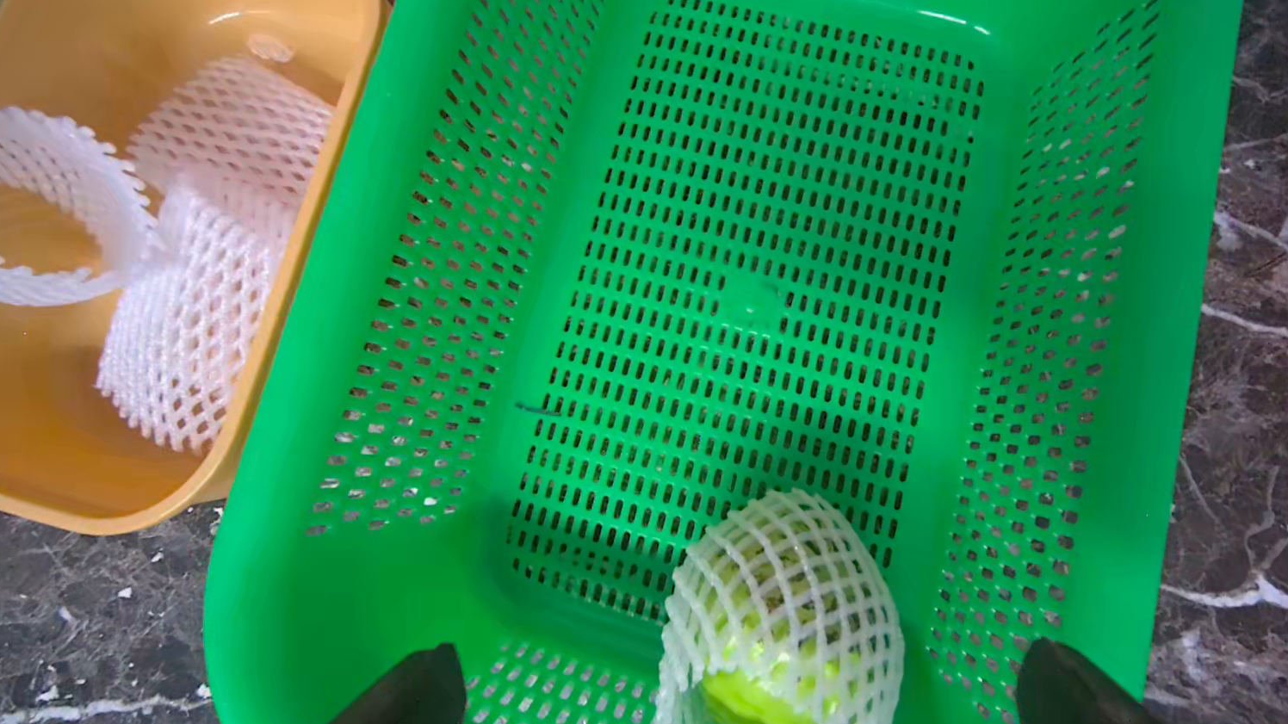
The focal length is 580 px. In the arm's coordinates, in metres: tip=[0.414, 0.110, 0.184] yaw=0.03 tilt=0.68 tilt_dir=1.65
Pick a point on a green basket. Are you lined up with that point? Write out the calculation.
Green basket: at (313, 536)
Spot straight below the gripper: (744, 589)
Gap right in the picture ≈ -0.141 m
Gap up in the picture ≈ 0.014 m
Picture right, in the arm's axes = (cos(yaw), sin(yaw)) = (cos(0.03), sin(0.03)) = (1.000, 0.030)
Picture up, in the arm's axes = (-sin(yaw), cos(yaw)) = (-0.030, 1.000)
Move = gap right · picture right + gap up · picture up = -0.141 · (1.000, 0.030) + 0.014 · (-0.030, 1.000) = (-0.141, 0.010) m
Target = tip + move = (0.414, 0.110) + (-0.141, 0.010) = (0.273, 0.120) m
Length of the move = √((-0.141)² + 0.010²) = 0.141 m
Lined up (within 0.02 m)? 0.141 ≥ 0.02, so no
